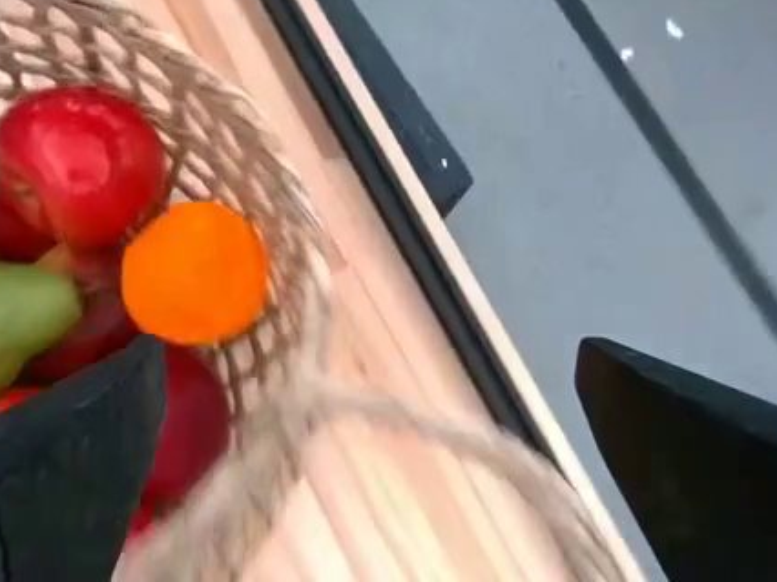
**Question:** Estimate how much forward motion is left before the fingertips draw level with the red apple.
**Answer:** 17.5 cm.

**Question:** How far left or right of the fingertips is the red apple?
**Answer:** Left by 12.4 cm.

